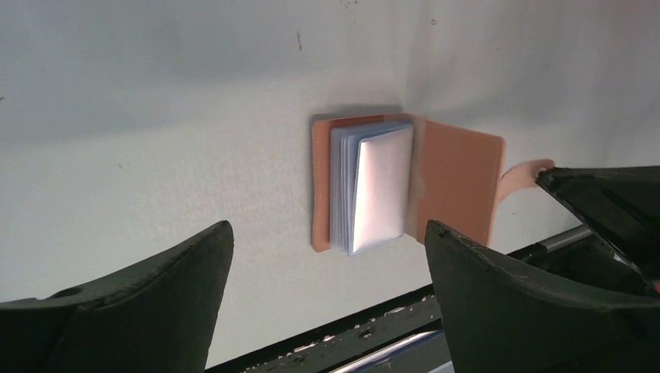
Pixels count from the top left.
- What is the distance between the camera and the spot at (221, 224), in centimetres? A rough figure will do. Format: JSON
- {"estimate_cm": 14}
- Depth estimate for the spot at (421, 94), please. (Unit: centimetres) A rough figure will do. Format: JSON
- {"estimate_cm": 26}
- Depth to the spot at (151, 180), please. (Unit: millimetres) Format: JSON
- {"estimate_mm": 198}
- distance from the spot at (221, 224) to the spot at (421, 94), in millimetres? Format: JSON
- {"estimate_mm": 190}
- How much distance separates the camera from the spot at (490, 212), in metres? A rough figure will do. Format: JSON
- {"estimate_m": 0.22}
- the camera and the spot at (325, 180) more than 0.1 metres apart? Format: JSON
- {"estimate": true}
